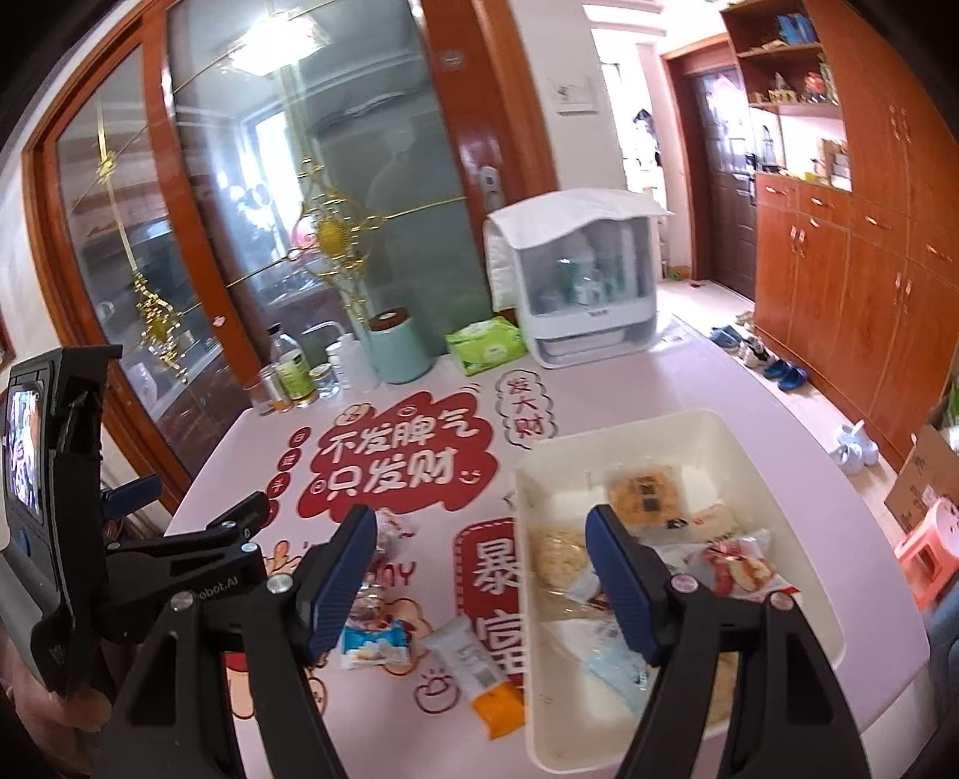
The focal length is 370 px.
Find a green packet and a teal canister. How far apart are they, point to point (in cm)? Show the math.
Green packet: at (487, 344), depth ≈ 69.0 cm
Teal canister: at (401, 358), depth ≈ 71.9 cm
Difference in the image plane ≈ 17.4 cm
Depth difference = 71.9 - 69.0 = 2.9 cm
Distance = √(difference in the image plane² + depth difference²) = √(17.4² + 2.9²) = 17.6 cm
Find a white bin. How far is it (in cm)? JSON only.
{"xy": [567, 477], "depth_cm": 41.0}
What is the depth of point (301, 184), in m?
0.60
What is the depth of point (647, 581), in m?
0.08
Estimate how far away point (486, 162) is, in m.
0.60
